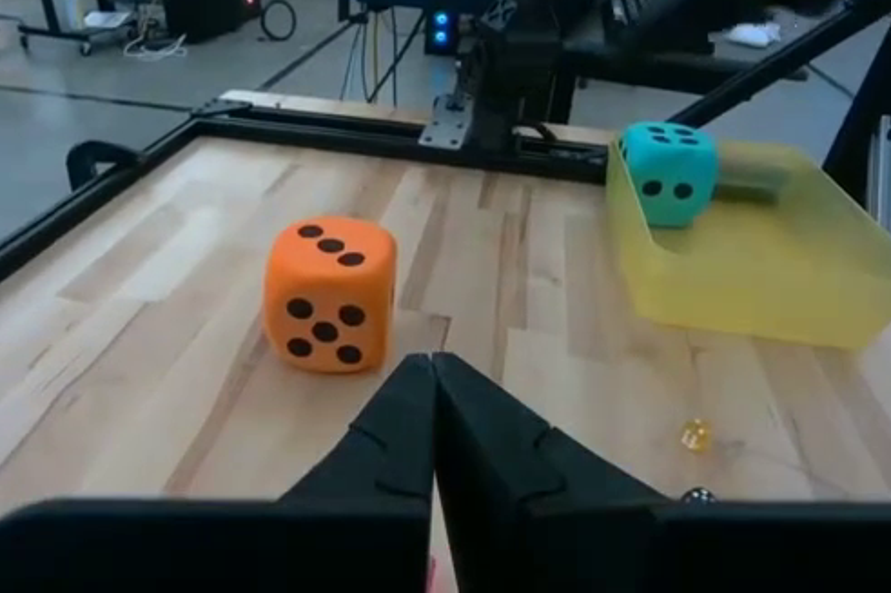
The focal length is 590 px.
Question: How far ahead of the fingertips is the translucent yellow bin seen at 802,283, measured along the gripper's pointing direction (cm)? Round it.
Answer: That'd be 28 cm.

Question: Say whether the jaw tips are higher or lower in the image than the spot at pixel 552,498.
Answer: The jaw tips are higher in the image.

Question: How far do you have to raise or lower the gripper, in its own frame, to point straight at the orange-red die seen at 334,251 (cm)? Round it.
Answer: It's 6 cm down.

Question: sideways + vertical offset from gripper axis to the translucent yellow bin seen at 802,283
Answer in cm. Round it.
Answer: You'd move 29 cm right and 9 cm down.

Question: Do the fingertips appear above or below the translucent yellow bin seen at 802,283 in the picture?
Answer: The fingertips appear below the translucent yellow bin seen at 802,283 in the picture.

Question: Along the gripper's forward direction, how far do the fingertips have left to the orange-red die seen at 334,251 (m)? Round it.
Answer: I'd say 0.26 m.

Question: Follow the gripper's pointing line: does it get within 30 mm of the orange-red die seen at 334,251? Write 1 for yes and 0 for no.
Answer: 0

